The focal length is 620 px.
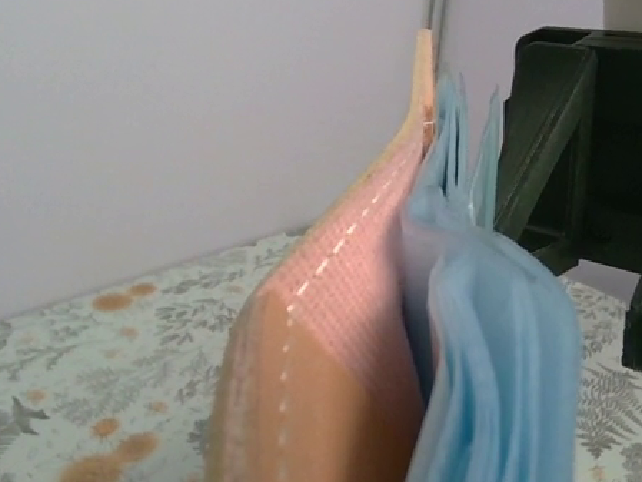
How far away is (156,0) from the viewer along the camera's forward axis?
699 millimetres

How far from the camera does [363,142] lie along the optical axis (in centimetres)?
99.2

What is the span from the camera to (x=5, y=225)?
68.4 cm

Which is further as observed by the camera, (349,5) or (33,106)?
(349,5)

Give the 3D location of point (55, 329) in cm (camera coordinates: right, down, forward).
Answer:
(-27.1, 9.2, 69.9)

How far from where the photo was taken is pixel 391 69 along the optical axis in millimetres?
976

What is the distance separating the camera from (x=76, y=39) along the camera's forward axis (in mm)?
661

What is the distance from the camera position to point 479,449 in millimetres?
58

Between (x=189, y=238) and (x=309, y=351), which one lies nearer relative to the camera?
(x=309, y=351)

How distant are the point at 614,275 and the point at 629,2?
784 mm

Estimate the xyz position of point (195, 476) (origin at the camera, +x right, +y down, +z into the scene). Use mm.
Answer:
(-98, 190, 521)

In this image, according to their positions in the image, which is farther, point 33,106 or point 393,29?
point 393,29

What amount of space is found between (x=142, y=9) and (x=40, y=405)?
0.406 meters

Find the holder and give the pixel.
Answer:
(315,399)

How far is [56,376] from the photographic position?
0.632 meters

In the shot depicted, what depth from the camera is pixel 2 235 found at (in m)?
0.684

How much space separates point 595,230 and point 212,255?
72.8 cm

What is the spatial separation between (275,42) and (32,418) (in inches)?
19.98
